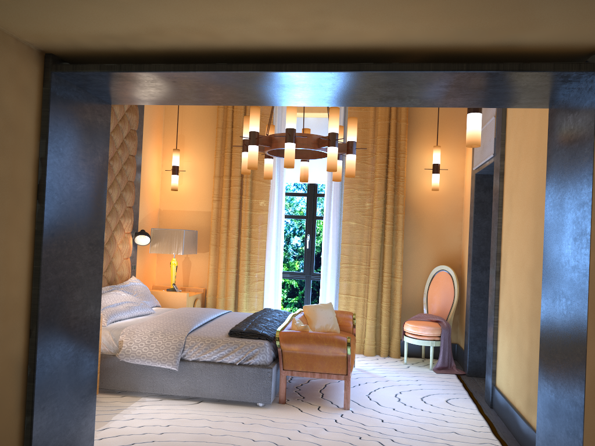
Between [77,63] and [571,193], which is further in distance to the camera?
[77,63]

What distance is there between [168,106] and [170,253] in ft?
6.87

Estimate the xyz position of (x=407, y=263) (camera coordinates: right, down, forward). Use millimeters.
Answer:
(1356, 366, 6378)

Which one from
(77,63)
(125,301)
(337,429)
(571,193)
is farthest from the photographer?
(125,301)

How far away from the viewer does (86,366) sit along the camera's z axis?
2896 millimetres

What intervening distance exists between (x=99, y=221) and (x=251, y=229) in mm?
3600

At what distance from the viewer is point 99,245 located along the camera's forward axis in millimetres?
2976

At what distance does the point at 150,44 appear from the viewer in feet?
7.52

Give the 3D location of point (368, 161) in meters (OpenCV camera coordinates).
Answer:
(0.87, -0.89, 6.33)

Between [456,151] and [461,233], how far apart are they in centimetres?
101

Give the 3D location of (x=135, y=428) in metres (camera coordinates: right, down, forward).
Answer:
(-1.12, 1.35, 3.55)

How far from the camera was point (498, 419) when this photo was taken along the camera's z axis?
413 cm

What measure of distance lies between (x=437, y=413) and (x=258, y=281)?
9.65 ft

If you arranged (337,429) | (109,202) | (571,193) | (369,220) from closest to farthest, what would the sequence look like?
(571,193) < (337,429) < (109,202) < (369,220)

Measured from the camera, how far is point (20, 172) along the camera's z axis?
2.34 meters

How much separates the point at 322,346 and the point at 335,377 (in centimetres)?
28

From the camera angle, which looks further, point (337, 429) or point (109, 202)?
point (109, 202)

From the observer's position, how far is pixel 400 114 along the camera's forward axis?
6.27 m

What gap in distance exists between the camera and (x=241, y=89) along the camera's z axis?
261cm

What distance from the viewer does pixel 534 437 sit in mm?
3310

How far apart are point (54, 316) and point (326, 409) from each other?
2363mm

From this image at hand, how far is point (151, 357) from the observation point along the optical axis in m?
4.14
